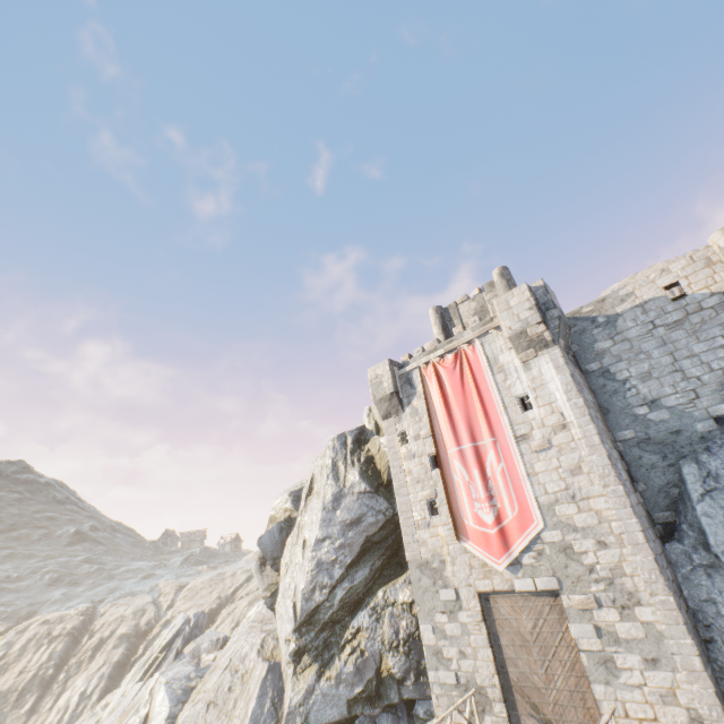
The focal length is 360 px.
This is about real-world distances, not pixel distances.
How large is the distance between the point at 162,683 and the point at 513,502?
28.5 meters

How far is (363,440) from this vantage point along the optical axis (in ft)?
77.6

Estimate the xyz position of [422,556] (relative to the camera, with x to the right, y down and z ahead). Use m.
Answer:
(2.60, 8.34, 15.55)

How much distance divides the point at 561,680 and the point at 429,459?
324 inches

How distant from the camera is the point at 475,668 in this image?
13.1m

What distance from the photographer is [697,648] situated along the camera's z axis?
9602 millimetres

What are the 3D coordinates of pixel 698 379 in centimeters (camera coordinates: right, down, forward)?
(1220, 64, 1312)

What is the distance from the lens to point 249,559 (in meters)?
72.2

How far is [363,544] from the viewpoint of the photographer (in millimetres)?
18812

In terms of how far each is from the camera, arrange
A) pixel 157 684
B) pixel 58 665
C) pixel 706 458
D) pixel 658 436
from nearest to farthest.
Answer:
pixel 706 458, pixel 658 436, pixel 157 684, pixel 58 665

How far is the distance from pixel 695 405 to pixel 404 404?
11.1 metres

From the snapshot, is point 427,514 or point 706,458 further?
point 427,514

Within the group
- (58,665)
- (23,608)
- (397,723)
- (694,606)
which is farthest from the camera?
(23,608)

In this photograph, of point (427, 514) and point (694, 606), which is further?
point (427, 514)

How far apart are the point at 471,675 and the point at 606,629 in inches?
207

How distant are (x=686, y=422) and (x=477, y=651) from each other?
11.2 m

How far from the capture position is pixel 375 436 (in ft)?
73.9

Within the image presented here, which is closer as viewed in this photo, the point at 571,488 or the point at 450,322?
the point at 571,488

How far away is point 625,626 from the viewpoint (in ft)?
34.9

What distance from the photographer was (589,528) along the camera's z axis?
11789mm

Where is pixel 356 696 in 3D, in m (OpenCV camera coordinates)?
(-0.23, 15.18, 16.44)

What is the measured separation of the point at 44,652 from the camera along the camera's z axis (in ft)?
131

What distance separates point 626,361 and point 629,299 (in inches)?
106
